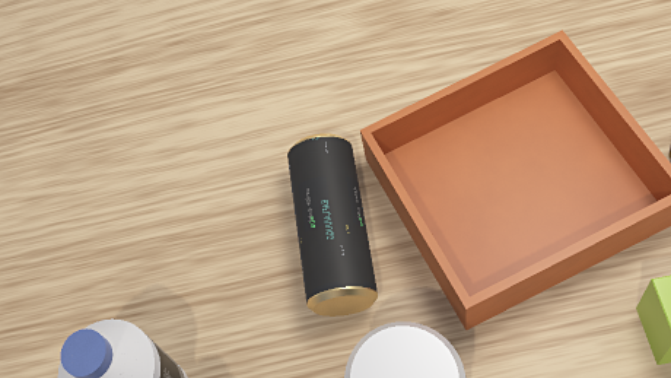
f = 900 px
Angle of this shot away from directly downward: 26 degrees
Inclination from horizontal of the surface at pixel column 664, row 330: 89 degrees
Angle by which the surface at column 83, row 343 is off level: 0 degrees
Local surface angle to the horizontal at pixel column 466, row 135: 0 degrees
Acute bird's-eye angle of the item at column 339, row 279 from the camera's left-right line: 82 degrees
